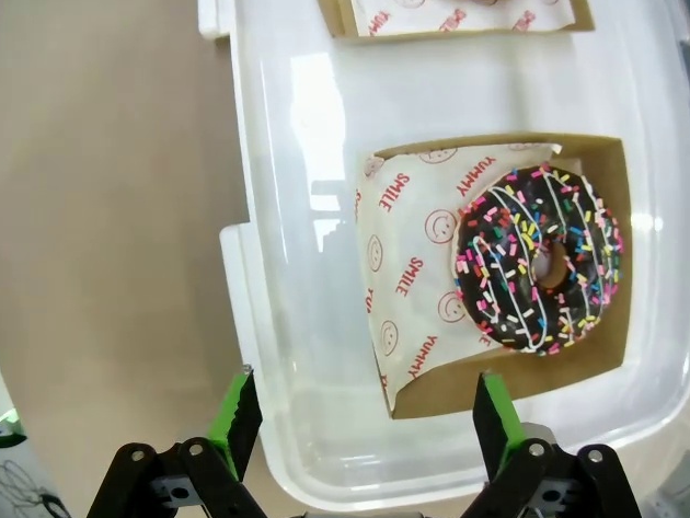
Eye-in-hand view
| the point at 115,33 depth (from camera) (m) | 0.19 |
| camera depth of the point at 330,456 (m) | 0.22 |
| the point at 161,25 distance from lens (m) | 0.19 |
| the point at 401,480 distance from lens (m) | 0.22 |
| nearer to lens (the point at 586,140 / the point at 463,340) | point at 586,140 |
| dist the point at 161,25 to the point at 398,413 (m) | 0.26 |
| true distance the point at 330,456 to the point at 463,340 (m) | 0.11 |
